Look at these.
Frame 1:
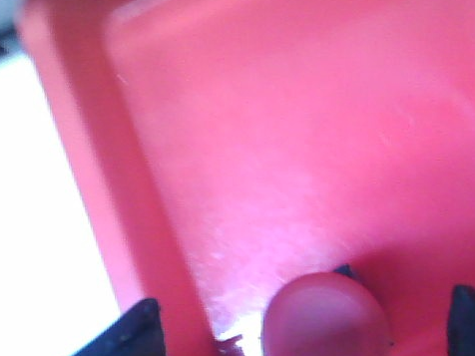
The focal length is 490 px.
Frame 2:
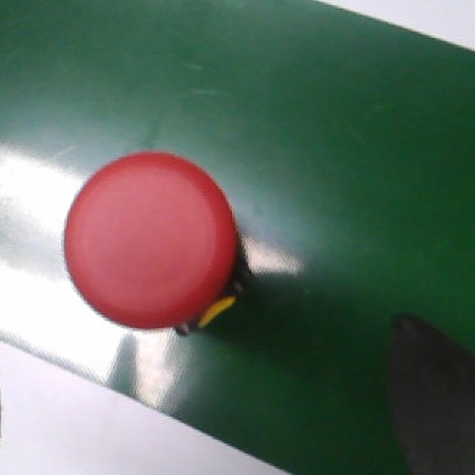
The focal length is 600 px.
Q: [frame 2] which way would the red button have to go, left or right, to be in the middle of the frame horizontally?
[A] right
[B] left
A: A
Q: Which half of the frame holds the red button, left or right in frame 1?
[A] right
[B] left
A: A
